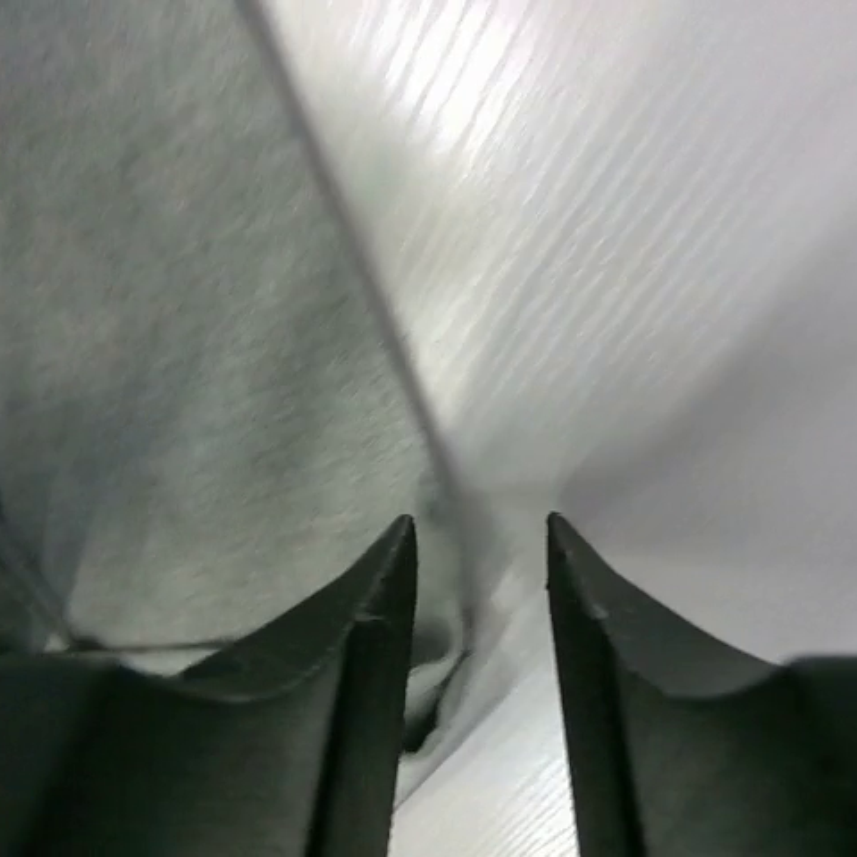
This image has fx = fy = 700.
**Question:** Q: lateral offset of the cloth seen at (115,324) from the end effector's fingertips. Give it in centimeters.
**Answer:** 8.9 cm left

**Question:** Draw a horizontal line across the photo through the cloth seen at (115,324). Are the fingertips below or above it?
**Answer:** below

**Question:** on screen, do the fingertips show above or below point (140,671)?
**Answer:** above

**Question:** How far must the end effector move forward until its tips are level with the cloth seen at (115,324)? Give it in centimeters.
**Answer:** 4.9 cm

